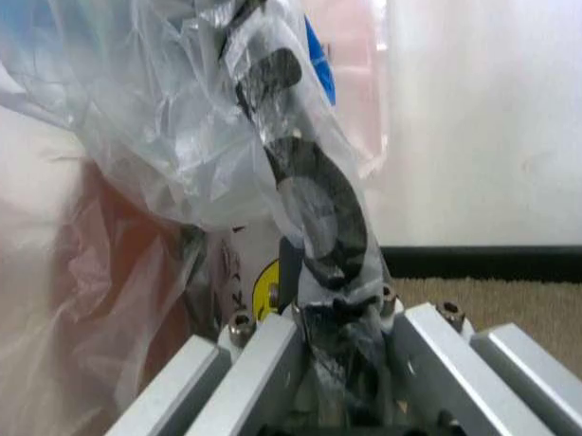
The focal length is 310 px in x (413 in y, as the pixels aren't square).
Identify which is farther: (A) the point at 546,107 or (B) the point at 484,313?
(B) the point at 484,313

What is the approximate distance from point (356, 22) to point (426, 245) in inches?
11.80

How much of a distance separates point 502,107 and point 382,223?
0.609 ft

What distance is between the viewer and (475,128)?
370mm

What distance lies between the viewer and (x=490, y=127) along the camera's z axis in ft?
1.200

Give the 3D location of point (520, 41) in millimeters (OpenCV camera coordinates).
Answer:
(237, -136, 318)

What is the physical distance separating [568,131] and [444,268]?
19.8cm

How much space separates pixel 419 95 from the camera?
36.7 centimetres

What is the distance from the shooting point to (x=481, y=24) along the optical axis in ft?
1.043

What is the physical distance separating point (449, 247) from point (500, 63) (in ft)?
0.671

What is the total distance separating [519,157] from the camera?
37.5cm

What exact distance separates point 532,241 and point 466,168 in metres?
0.135

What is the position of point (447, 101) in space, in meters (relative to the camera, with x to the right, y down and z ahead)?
(0.184, -0.102, 0.363)

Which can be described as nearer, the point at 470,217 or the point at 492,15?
the point at 492,15

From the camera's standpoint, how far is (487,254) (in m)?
0.448

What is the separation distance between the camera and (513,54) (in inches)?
12.78

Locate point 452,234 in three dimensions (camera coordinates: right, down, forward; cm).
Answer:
(23.5, 1.8, 45.0)

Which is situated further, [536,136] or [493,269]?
[493,269]

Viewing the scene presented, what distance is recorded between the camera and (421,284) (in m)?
0.490

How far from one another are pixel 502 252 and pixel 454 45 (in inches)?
9.58

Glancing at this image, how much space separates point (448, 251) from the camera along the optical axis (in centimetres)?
46.1
